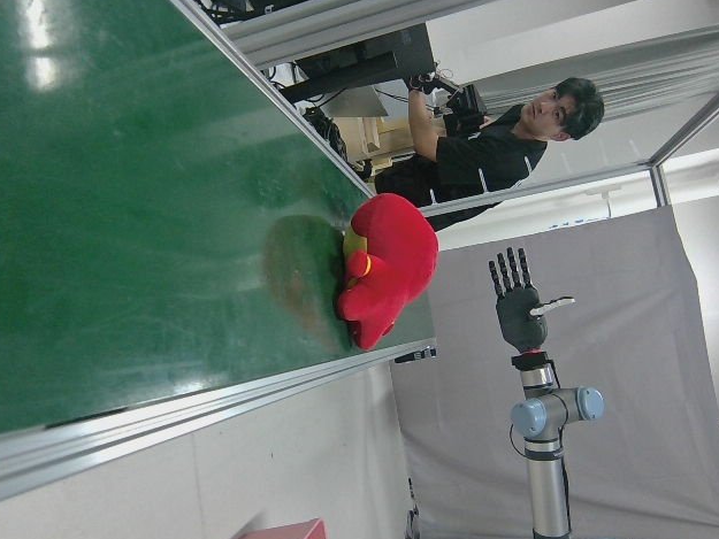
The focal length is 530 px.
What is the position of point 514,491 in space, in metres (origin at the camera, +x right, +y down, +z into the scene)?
(0.477, 0.683, 1.629)

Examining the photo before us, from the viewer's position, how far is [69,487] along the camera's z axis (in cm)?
44.3

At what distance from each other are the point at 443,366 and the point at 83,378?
1.58 m

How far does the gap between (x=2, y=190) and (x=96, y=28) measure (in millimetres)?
114

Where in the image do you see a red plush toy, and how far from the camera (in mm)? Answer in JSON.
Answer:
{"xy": [388, 266], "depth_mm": 625}

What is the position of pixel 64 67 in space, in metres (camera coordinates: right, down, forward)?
(-0.130, -0.089, 0.233)

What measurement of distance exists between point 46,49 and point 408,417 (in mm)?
1656

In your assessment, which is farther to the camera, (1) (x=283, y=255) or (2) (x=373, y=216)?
(2) (x=373, y=216)

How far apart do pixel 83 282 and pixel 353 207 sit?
22.12 inches

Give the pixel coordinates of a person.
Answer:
(496, 144)

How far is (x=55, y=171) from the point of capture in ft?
0.71

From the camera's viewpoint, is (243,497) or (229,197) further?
(243,497)

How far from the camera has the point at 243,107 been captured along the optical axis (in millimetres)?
427

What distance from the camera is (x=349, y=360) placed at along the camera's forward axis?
1.942 ft

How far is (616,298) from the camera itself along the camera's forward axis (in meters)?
1.59

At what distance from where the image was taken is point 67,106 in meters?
0.23

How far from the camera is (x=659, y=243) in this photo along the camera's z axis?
1.56 m

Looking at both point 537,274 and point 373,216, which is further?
point 537,274

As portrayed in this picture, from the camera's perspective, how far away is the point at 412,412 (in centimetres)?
174.3
